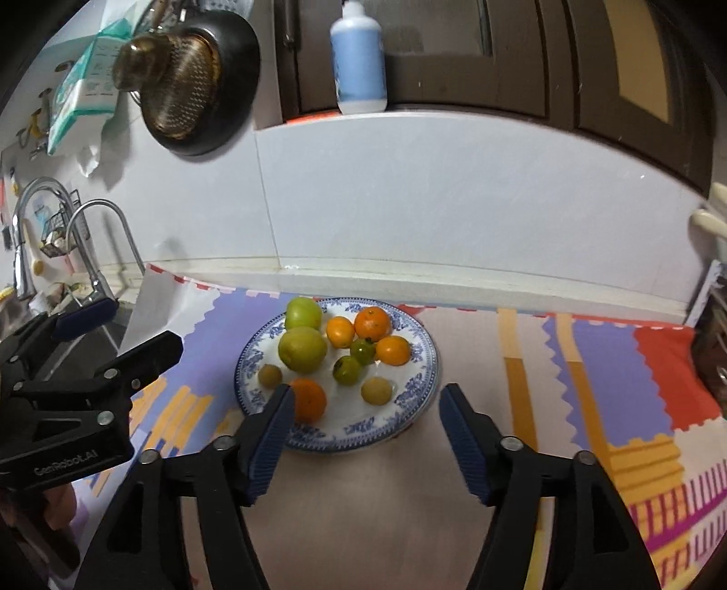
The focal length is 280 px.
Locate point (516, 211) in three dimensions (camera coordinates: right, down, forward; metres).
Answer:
(0.171, -0.116, 0.276)

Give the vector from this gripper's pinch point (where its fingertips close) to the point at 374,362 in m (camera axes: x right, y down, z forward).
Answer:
(0.006, 0.018, 0.168)

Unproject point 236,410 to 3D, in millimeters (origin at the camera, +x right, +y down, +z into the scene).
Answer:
(-136, 102, 255)

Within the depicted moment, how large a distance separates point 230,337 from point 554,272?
44.0cm

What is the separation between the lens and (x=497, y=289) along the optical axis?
0.327m

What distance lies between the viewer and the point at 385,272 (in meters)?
0.365

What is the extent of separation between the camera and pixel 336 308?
0.367m

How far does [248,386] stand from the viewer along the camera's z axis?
0.267 metres

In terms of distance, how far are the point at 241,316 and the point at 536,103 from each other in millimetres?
506

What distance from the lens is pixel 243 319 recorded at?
1.223ft

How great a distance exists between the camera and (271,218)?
354 mm

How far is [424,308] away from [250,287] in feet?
0.883

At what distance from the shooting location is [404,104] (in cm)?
28.3

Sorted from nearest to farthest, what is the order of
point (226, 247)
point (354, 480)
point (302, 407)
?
point (354, 480) < point (302, 407) < point (226, 247)

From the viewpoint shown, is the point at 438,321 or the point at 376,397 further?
the point at 438,321

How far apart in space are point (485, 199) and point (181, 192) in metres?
0.446

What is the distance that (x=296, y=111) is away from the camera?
31.1cm

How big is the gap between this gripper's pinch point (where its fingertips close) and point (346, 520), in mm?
129

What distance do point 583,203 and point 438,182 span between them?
182mm

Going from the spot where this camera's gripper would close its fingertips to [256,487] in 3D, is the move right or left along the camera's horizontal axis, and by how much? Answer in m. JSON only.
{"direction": "left", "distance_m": 0.033}

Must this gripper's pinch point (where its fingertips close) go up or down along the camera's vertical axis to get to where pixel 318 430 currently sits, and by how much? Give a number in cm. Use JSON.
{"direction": "down", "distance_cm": 6.8}

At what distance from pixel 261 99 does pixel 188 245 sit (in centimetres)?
28.2

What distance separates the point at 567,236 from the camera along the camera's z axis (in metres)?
0.272

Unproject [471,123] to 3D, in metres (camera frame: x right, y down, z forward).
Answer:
(0.108, -0.197, 0.228)

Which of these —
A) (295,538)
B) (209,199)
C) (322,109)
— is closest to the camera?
(295,538)

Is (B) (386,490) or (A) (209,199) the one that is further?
(A) (209,199)

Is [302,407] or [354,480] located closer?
[354,480]
